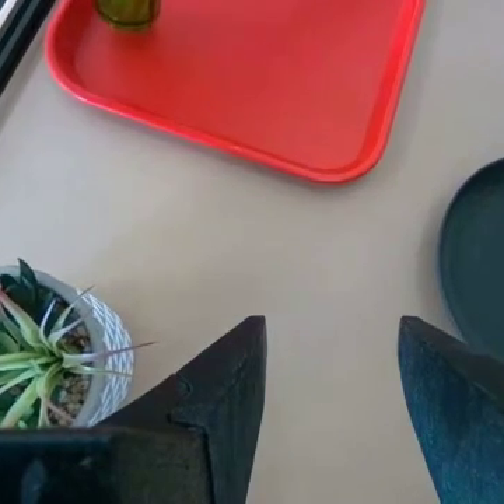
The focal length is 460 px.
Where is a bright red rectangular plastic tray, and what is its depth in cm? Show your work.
Pixel: (265, 77)
Endpoints: (70, 91), (399, 91)
Size in the image = 399 − 70 = 329 px
True size ≈ 33.2 cm
Distance = focal length × true size / size in the image = 460 × 33.2 / 329 = 46.4 cm
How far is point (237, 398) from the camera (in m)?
0.073
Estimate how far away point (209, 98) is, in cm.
47.3
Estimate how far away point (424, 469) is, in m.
0.432
